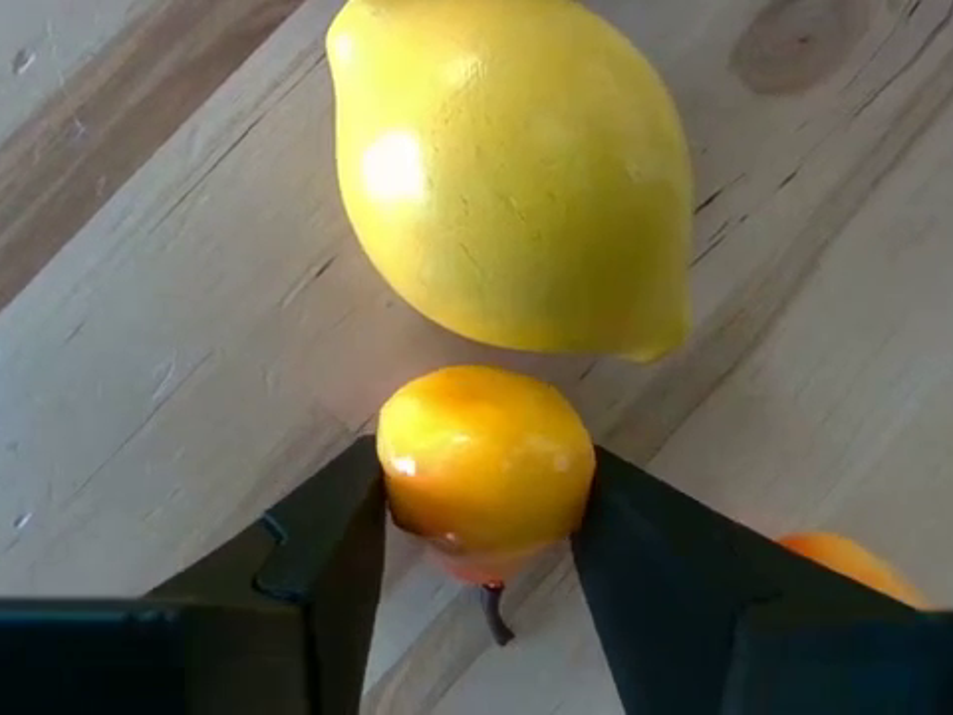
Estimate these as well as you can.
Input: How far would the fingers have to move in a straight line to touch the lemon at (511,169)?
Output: 5.4 cm away.
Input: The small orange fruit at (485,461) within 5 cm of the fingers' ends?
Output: Yes.
